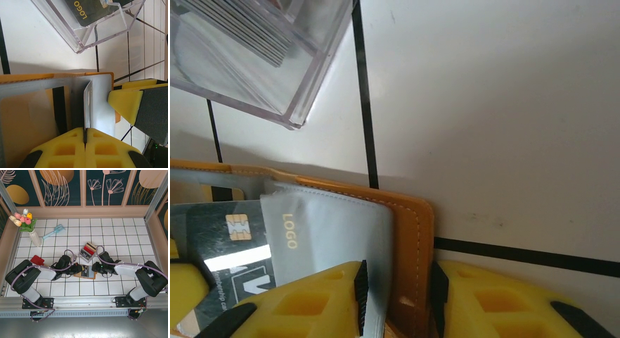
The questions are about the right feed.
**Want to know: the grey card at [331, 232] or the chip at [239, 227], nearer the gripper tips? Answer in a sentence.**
Between the grey card at [331, 232] and the chip at [239, 227], my fingertips are closest to the grey card.

